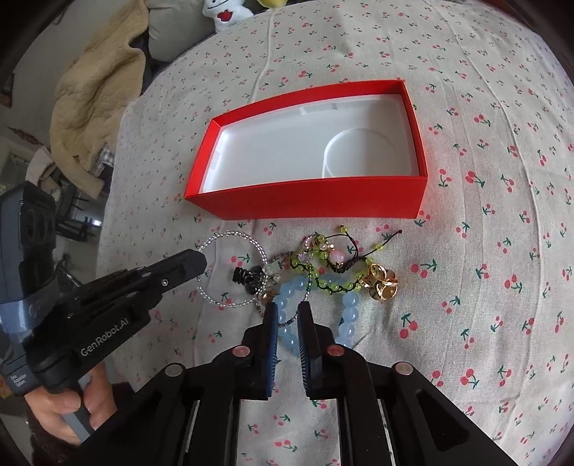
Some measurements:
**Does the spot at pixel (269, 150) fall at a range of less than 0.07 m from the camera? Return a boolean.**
False

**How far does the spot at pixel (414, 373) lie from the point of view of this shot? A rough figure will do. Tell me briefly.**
I'd estimate 0.06 m.

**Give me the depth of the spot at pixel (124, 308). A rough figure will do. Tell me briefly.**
About 0.09 m.

